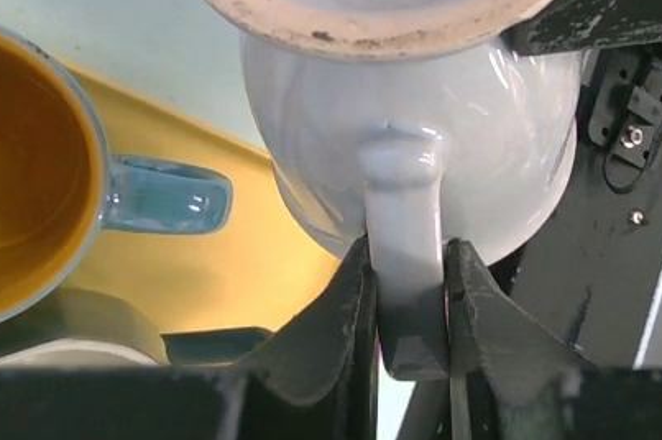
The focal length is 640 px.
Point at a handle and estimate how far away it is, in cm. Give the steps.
Location: (156, 196)
Opposite edges: (164, 232), (172, 163)
Span in pixels = sqrt((172 - 164)**2 + (232 - 163)**2) = 69 px
Real span ~ 2.1 cm
Distance from the camera = focal length * real span / span in pixels = 640 * 2.1 / 69 = 19.5 cm
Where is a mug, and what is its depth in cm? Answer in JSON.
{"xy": [12, 183], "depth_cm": 25.4}
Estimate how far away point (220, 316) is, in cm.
30.4
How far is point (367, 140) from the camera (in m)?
0.12
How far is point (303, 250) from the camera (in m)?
0.32
